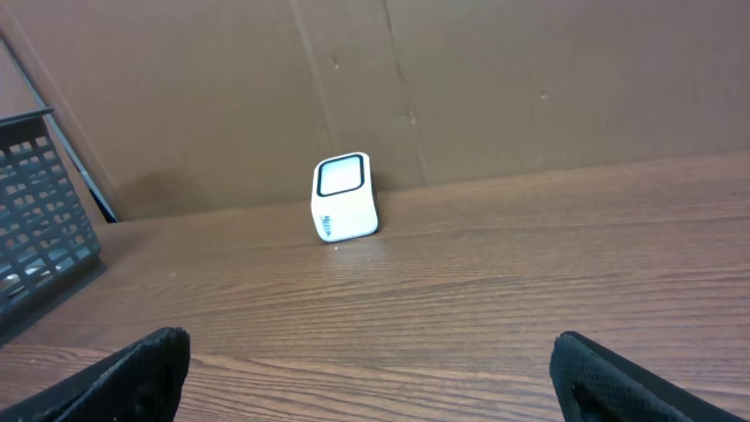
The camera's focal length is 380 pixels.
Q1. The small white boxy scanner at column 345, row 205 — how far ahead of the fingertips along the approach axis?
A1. roughly 412 mm

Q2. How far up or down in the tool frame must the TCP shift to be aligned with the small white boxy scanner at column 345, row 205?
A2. 144 mm down

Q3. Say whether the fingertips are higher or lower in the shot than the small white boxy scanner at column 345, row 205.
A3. lower

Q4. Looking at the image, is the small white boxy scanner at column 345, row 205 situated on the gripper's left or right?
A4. left

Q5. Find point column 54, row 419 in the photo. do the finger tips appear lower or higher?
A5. higher

